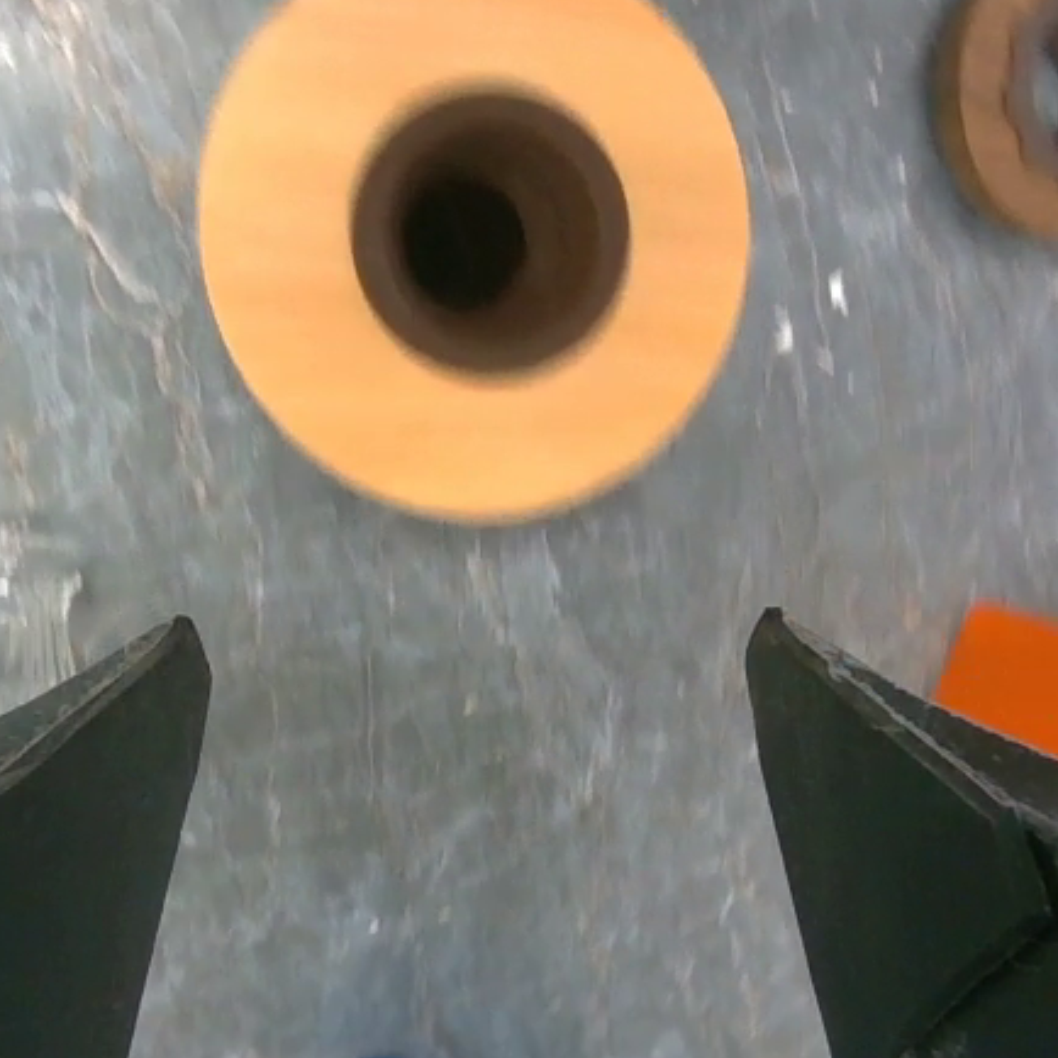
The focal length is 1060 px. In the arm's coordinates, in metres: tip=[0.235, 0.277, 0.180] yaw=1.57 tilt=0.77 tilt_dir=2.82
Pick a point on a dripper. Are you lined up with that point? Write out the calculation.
Dripper: pixel (476, 220)
Where the gripper would land, going straight down: (309, 488)
Offset right in the image: about 0.032 m
Offset up in the image: about 0.071 m
Image right, in the arm's axes = (cos(yaw), sin(yaw)) = (cos(1.57), sin(1.57)) = (0.001, 1.000)
Image up, in the arm's axes = (-sin(yaw), cos(yaw)) = (-1.000, 0.001)
Move = offset right * image right + offset up * image up = 0.032 * (0.001, 1.000) + 0.071 * (-1.000, 0.001) = (-0.071, 0.032) m
Target = tip + move = (0.235, 0.277) + (-0.071, 0.032) = (0.164, 0.309) m
Distance to move = sqrt((-0.071)^2 + 0.032^2) = 0.078 m
Lined up (within 0.02 m)? 0.078 >= 0.02, so no
